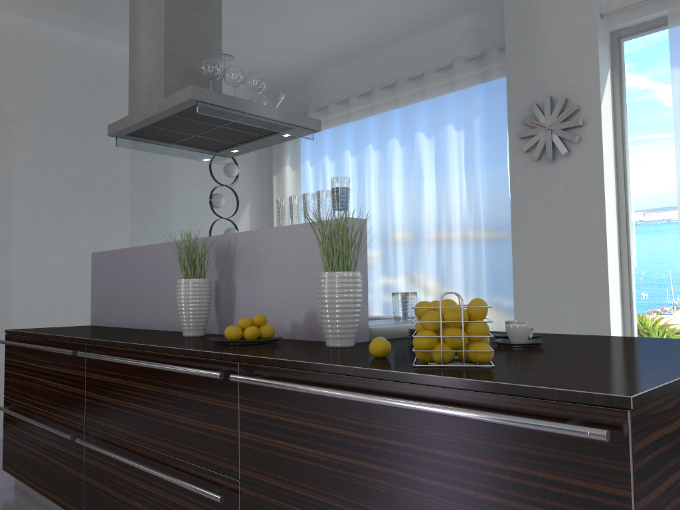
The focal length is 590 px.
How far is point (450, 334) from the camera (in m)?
1.41
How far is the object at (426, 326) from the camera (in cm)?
148.9
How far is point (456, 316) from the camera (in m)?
1.39
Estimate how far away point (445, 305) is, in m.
1.46
